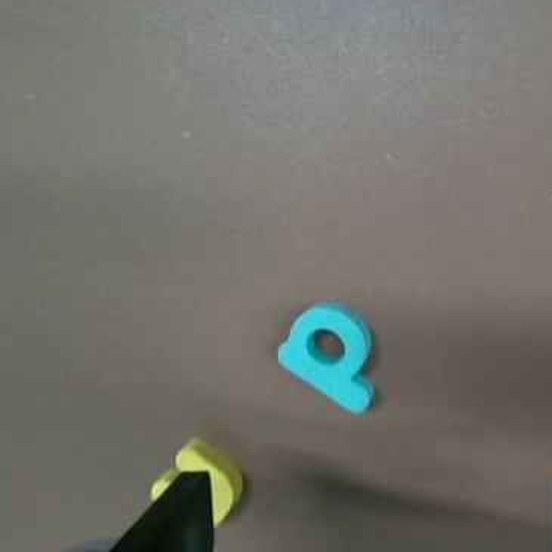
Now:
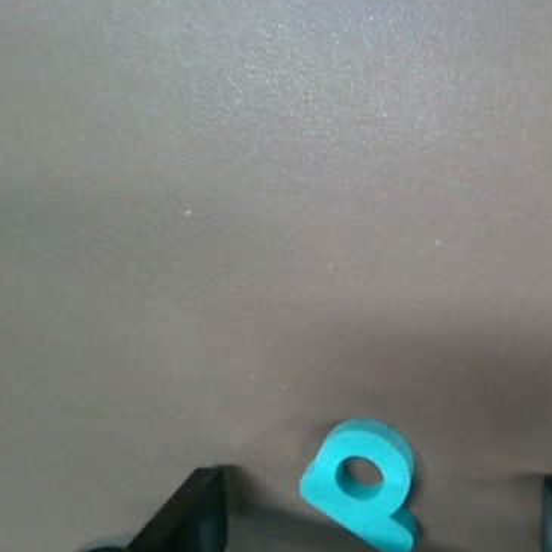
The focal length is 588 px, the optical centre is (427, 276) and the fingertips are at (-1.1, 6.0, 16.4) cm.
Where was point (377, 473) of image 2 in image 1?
[341, 347]
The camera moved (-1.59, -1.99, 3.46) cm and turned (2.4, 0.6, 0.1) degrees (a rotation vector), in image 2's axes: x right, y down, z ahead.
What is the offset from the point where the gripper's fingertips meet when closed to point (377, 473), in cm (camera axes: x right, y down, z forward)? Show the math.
Same point in image 1: (341, 347)
Lens distortion: small
Corrected for the turn = (341, 347) rotated by (-2.4, -0.6, -0.1) degrees = (334, 372)
Shift in y = 372 - 473 = -101 px
Pixels from centre = 372 - 276 = 96 px
Depth = (focal length * move down - pixels from centre * move ahead) / shift = (588 * (-1.99) - 96 * 3.46) / (-101) = (-1170.12 - 332.16) / (-101) = -1502.28 / (-101) = 14.9 cm
Right of the camera = (x - centre x) * depth / focal length = (377 - 427) * 14.9 / 588 = -1.3 cm
Down from the camera = (y - centre y) * depth / focal length = (473 - 276) * 14.9 / 588 = 5.0 cm
Offset = (right, down, depth) - fingertips = (-1.3, 5.0, 14.9) - (-1.1, 6.0, 16.4) = (-0.2, -1.0, -1.5) cm
Would the fingertips close on that exact spot? maybe
